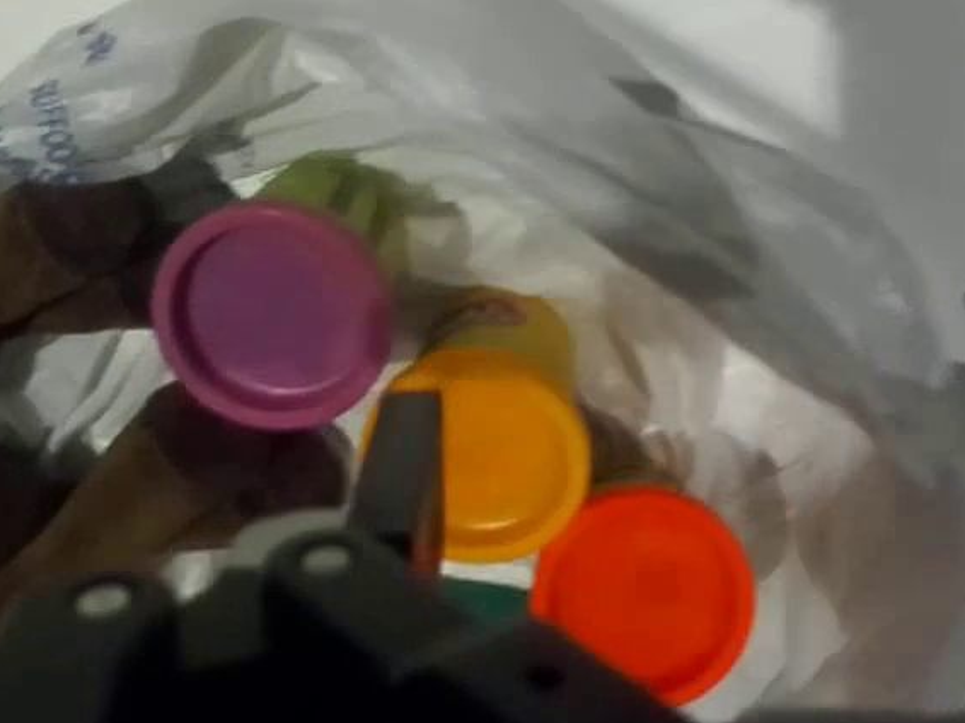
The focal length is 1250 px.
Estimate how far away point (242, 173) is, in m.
0.301
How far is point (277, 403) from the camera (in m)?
0.271
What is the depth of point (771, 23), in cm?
28.4
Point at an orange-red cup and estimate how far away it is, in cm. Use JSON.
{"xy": [648, 594], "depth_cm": 28.6}
